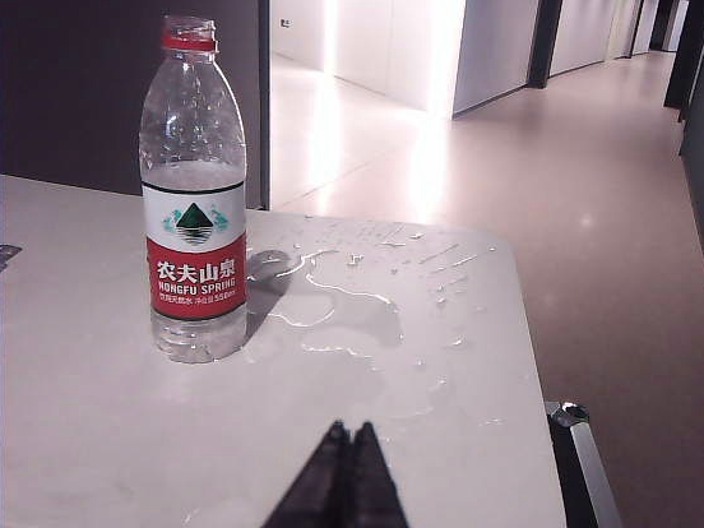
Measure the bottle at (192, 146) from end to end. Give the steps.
Actual size: about 23.1 cm
Edge pixels: (192, 17), (192, 361)
Size in the image = 361 - 17 = 344 px
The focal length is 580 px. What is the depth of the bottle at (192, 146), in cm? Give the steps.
Depth = focal length * actual size / size in the image = 580 * 23.1 / 344 = 38.9 cm
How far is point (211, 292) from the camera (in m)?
0.391
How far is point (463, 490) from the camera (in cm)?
32.7
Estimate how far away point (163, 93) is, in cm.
35.3
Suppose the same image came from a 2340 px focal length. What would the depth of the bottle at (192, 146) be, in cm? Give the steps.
Depth = focal length * actual size / size in the image = 2340 * 23.1 / 344 = 157.1 cm
